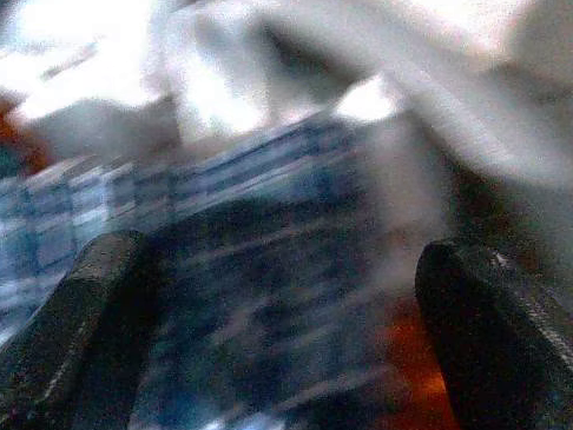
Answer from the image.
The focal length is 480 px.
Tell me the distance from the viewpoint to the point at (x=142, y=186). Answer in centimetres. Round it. roughly 11 centimetres
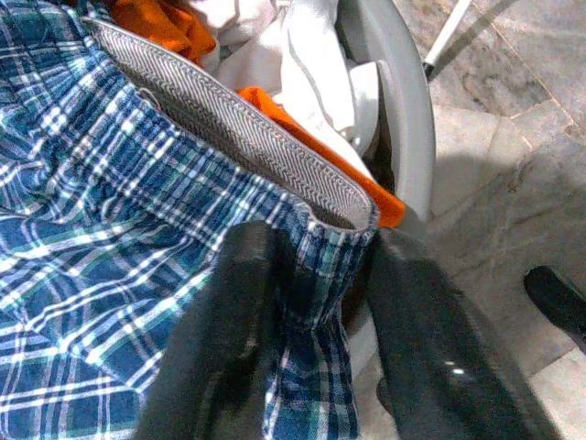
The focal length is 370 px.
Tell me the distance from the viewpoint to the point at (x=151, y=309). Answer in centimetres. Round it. roughly 10 centimetres
